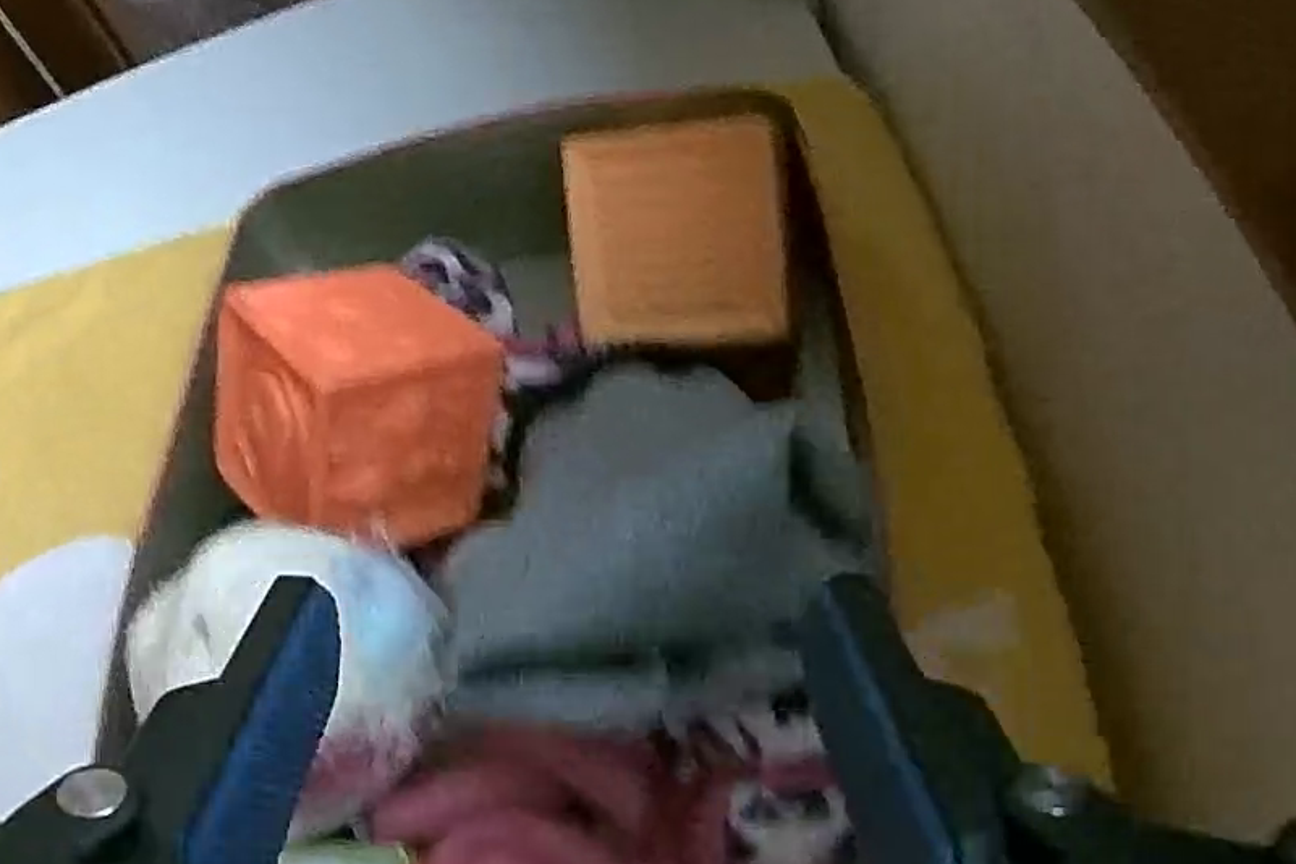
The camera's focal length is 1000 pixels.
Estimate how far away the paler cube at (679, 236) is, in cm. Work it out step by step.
Real span: about 5.4 cm
Edge pixels: (570, 246), (789, 226)
Span in the image = sqrt((789 - 570)^2 + (246 - 226)^2) = 220 px
Distance from the camera = focal length * real span / span in the image = 1000 * 5.4 / 220 = 24.5 cm
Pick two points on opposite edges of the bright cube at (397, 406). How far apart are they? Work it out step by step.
Real span: about 7.2 cm
Edge pixels: (215, 370), (496, 426)
Span in the image = sqrt((496 - 215)^2 + (426 - 370)^2) = 287 px
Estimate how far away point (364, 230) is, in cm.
31.8
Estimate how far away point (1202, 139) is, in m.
0.11
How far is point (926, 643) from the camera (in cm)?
21.9
